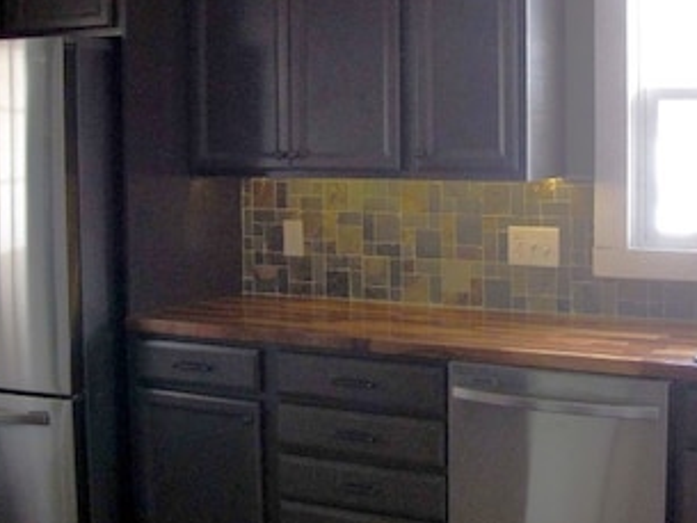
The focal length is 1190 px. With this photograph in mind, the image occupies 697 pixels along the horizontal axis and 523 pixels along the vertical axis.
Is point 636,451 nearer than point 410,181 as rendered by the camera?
Yes

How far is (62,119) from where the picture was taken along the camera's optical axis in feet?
11.3

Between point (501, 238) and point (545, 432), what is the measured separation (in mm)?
811

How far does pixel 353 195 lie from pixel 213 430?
89 centimetres

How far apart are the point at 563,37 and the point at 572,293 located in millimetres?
766

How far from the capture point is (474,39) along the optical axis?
3.29 metres

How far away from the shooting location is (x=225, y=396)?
353 cm

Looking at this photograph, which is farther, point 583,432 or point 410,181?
point 410,181

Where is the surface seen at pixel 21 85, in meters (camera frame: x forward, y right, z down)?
(3.49, -0.94, -0.51)

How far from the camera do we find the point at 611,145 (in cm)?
343

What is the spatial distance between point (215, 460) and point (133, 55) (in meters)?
1.23

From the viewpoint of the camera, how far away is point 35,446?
11.9 feet

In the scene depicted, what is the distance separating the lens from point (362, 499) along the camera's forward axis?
10.9ft

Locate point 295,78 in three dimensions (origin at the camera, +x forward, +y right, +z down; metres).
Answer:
(3.60, -0.16, -0.55)

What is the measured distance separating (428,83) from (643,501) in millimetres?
1292

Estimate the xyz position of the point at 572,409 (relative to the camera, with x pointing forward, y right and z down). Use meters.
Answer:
(2.95, 0.56, 0.37)

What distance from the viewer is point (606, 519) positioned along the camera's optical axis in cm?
295

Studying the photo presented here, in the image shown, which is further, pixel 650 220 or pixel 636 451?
pixel 650 220

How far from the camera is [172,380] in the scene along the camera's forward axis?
3.62m

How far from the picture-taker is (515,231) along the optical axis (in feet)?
11.8

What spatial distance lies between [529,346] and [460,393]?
221 millimetres
